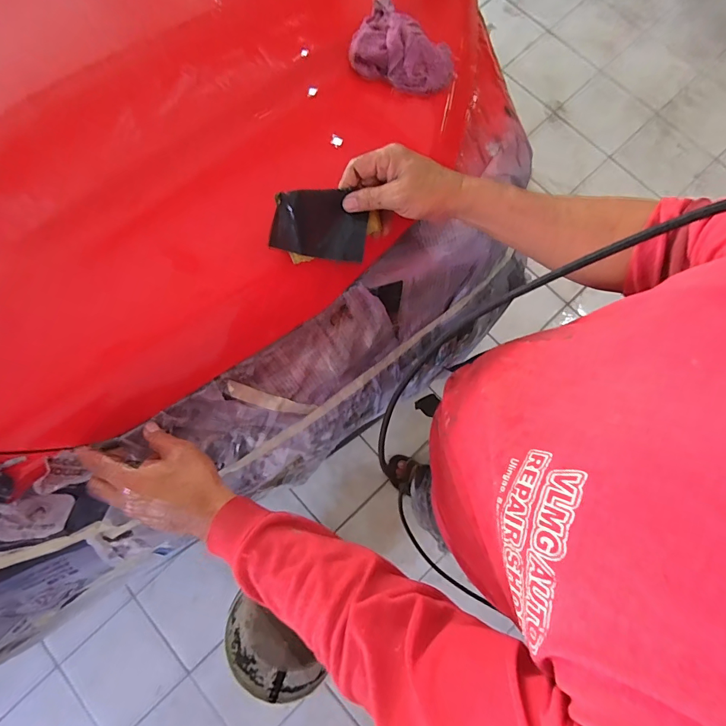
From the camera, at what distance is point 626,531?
0.19 metres

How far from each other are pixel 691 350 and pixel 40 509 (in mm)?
610

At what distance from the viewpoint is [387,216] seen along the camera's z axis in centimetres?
46.9

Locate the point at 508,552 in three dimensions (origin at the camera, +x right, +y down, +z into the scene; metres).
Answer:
(0.093, 0.121, 0.257)

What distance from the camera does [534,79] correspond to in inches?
66.33

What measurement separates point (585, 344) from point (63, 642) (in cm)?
174.6

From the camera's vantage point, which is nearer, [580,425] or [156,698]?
[580,425]

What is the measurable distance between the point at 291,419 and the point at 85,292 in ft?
0.95

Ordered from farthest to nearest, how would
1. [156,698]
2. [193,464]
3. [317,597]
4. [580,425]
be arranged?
1. [156,698]
2. [193,464]
3. [317,597]
4. [580,425]

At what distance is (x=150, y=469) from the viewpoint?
39.8cm

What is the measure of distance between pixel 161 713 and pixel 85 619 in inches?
14.73

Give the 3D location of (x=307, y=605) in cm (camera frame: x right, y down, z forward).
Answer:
(-4.7, 20.6, 34.5)

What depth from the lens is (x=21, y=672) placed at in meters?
1.28

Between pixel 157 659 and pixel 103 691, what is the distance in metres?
0.18

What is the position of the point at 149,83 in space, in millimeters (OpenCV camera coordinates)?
(-265, -349, 506)

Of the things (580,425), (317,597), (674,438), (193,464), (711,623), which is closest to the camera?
(711,623)

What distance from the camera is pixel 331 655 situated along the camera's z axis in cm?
33.0

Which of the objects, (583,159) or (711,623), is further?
(583,159)

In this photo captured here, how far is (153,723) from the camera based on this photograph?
1.24 metres

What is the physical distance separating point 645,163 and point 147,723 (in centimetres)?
264.1

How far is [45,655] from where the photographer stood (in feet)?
4.26

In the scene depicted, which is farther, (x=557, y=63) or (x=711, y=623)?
(x=557, y=63)

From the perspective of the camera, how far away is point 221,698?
1249 mm
